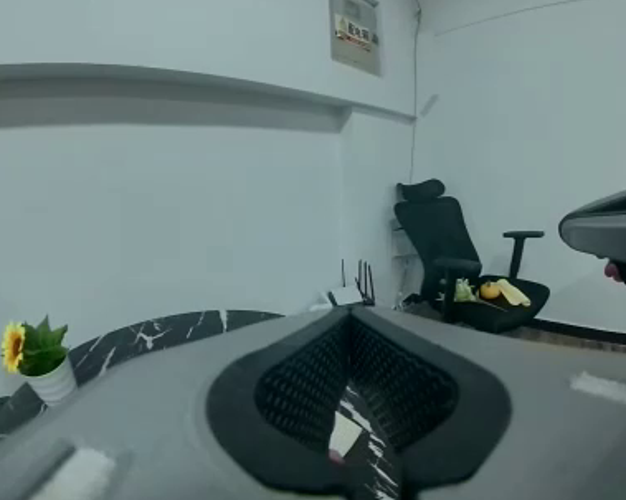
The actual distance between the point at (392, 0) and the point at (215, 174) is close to 1635 mm.
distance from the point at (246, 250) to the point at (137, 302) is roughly 478 mm
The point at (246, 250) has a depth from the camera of 1096 mm.
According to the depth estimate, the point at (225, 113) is 878 mm from the camera.
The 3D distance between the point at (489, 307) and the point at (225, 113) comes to 1417 mm.
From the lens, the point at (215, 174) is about 928 mm away.
